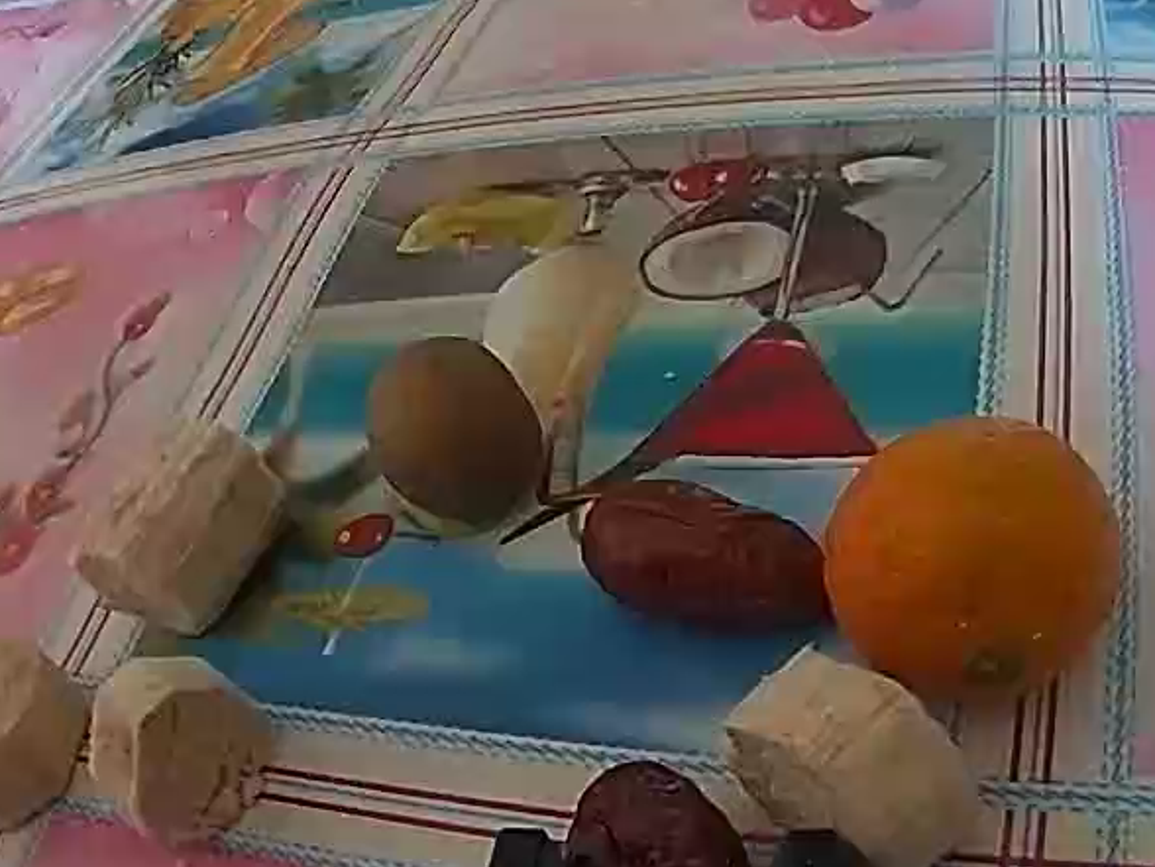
Q1. Would you mind estimating how wide the orange at (969, 549) is, in centimetres? Roughly is fine.
A1. Roughly 3 cm.

Q2. Report the depth value at the orange at (969, 549). (in centimetres) Roughly is fine.
A2. Roughly 11 cm.

